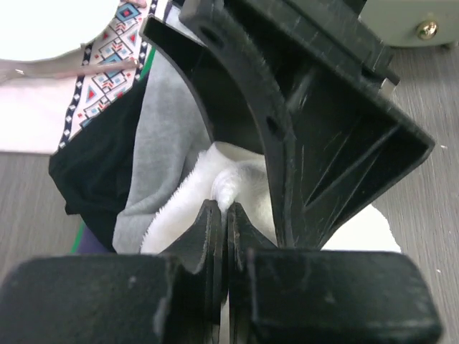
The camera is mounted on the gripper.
Prompt: Which side edge, left or right, could the black garment located at 91,170 reach with the shorter sideways trip?
Response: left

Prompt: Assuming grippers parked at each side edge of the image and the closer one picks things up, will the left gripper pick up the black garment located at 91,170?
Response: yes

